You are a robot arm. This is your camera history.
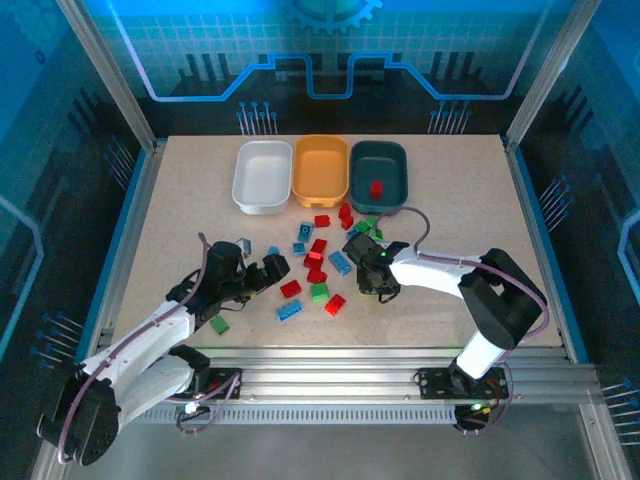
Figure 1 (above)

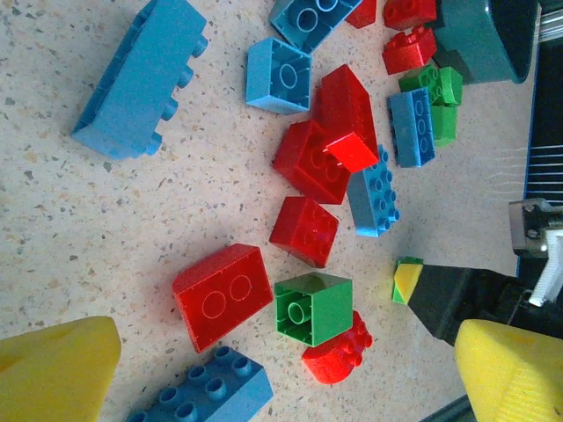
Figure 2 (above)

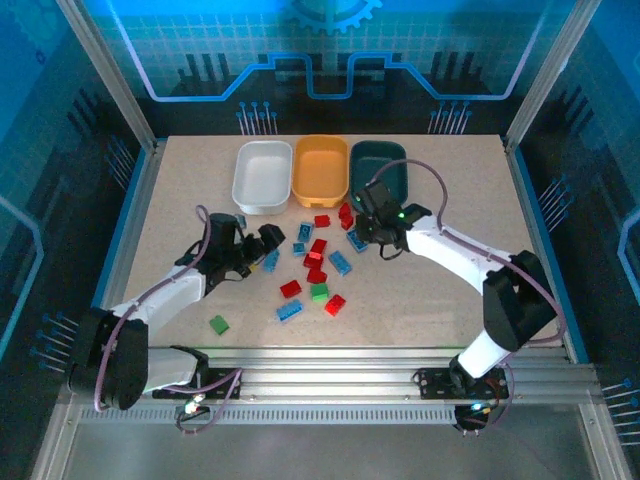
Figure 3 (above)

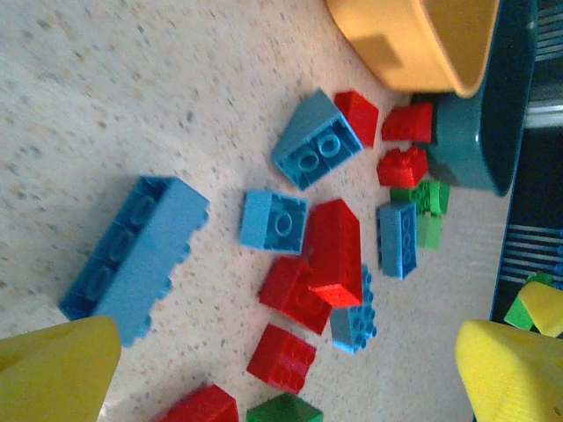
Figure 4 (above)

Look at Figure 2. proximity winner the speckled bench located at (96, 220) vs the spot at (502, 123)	The speckled bench located at (96, 220).
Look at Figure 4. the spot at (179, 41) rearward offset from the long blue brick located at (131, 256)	1.5 inches.
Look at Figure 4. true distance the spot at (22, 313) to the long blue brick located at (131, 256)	1.9 inches.
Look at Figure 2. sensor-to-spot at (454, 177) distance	16.0 inches.
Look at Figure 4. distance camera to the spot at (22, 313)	4.9 inches.
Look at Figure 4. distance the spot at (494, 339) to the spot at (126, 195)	5.5 inches.
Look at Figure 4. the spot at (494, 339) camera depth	3.0 inches.
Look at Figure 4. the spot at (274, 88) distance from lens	8.1 inches.
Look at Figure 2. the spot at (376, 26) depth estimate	11.0 inches.
